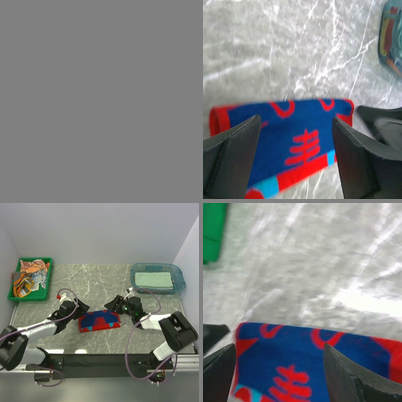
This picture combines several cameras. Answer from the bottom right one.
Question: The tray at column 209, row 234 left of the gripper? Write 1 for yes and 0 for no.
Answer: 1

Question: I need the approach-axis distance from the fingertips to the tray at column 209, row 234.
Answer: 38.6 centimeters

